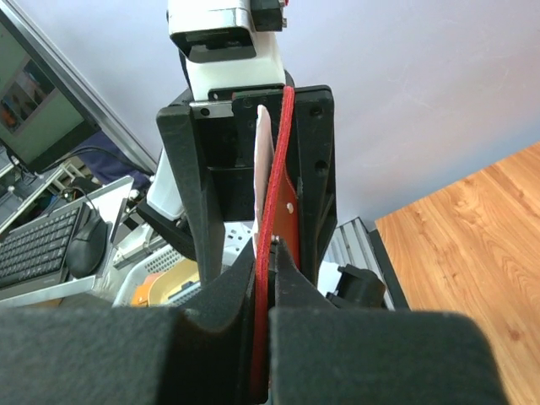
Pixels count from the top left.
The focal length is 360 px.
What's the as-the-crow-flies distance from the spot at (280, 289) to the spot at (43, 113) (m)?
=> Looks like 0.626 meters.
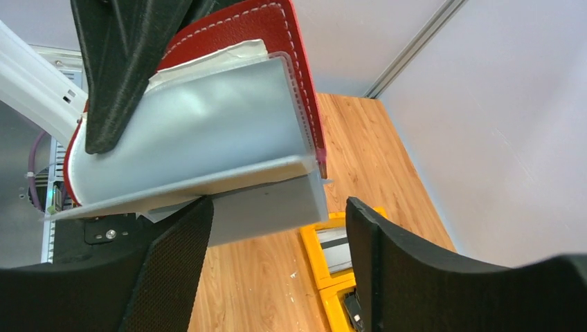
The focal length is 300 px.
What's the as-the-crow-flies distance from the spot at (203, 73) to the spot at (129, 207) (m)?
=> Looks like 0.059 meters.
